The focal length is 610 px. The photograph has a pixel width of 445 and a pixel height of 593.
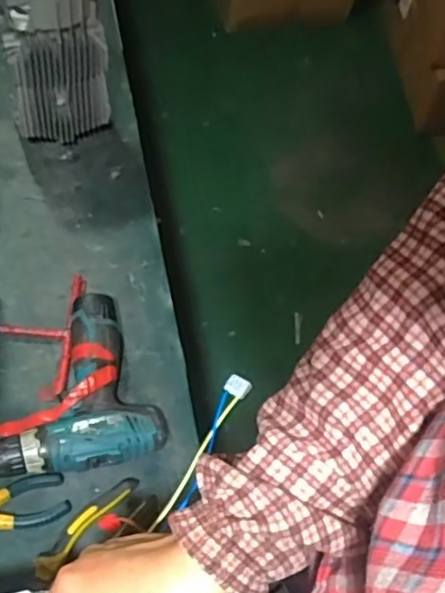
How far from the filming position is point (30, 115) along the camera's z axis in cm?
85.9

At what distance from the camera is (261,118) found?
2401 millimetres

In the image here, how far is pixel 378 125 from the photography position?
2.412 m

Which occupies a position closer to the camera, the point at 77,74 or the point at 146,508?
the point at 146,508

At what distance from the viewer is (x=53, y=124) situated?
88.2cm

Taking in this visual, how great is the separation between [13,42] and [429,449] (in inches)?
28.87

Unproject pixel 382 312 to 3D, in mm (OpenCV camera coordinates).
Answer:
(75, 11, 312)

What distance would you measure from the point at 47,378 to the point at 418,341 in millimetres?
481

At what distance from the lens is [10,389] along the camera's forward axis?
2.154 feet

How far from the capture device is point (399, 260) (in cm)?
32.9

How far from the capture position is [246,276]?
5.848 ft

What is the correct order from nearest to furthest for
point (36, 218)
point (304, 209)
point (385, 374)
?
point (385, 374), point (36, 218), point (304, 209)

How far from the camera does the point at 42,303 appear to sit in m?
0.736

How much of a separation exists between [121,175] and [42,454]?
1.489 ft

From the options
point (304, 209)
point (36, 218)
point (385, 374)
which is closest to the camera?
point (385, 374)

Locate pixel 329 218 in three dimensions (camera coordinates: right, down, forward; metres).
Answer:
(0.311, -0.211, 2.024)

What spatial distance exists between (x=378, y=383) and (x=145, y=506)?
34.9 centimetres

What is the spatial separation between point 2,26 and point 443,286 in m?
0.693

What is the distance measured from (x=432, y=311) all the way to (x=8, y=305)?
0.557m

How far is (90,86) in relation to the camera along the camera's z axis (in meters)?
0.864

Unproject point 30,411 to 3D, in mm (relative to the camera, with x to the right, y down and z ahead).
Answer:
(-213, 126, 642)

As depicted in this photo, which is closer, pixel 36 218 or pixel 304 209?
pixel 36 218
